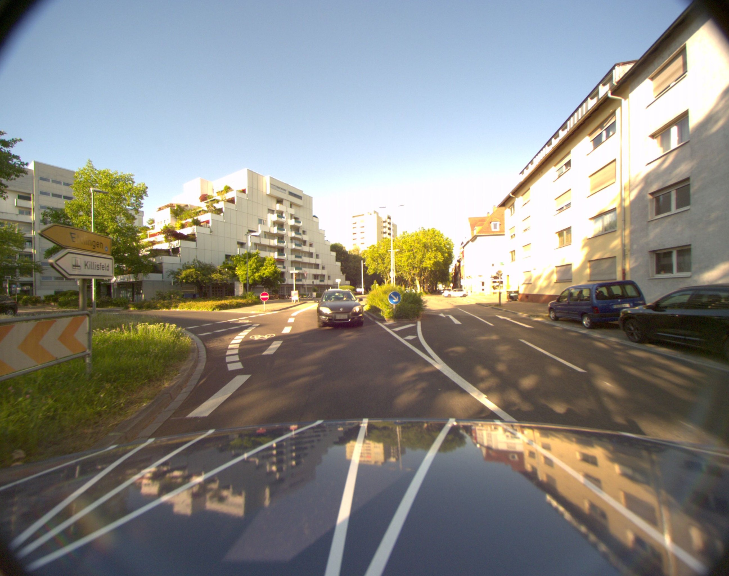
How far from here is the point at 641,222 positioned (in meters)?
12.7

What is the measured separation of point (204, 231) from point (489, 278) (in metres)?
51.8

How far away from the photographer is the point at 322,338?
833 cm

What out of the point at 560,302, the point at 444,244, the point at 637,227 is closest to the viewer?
the point at 560,302

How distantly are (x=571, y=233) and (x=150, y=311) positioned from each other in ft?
111

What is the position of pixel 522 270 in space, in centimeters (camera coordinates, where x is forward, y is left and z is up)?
(2789, -1701, 223)

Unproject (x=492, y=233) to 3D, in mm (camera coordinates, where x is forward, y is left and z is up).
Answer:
(47503, -23383, 10589)

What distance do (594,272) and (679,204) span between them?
4.88m

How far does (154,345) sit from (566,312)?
14.6 meters

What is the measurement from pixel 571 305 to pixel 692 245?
200 inches

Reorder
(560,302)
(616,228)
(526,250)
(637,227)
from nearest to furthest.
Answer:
(560,302) → (637,227) → (616,228) → (526,250)

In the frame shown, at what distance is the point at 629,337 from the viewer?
7.59 metres

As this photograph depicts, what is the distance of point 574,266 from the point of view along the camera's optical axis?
18.3m

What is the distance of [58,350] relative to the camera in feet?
10.8

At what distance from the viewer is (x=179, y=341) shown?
23.6 feet

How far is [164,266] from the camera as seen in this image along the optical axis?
128 ft

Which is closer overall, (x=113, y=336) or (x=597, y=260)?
(x=113, y=336)

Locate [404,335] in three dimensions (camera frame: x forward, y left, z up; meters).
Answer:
(8.40, -1.26, -1.48)

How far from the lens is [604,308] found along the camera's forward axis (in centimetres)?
928

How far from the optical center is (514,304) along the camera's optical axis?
24724 millimetres

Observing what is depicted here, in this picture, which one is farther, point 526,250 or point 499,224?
point 499,224

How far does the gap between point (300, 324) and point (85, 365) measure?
7.52m
